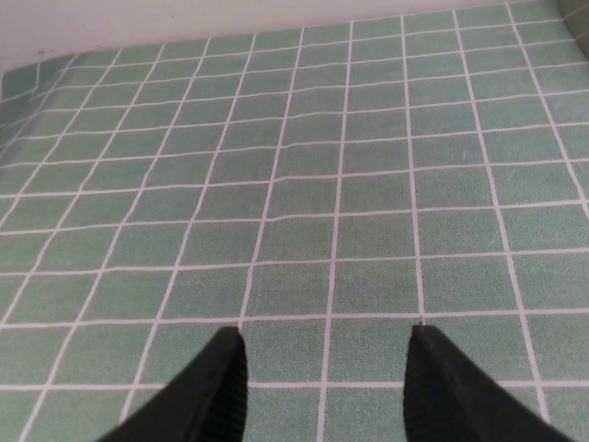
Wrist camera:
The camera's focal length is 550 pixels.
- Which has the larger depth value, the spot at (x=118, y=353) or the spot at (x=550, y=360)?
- the spot at (x=118, y=353)
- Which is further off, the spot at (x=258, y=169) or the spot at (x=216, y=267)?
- the spot at (x=258, y=169)
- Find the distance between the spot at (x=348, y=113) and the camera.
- approximately 0.429 m
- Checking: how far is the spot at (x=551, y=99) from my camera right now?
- approximately 0.397 m
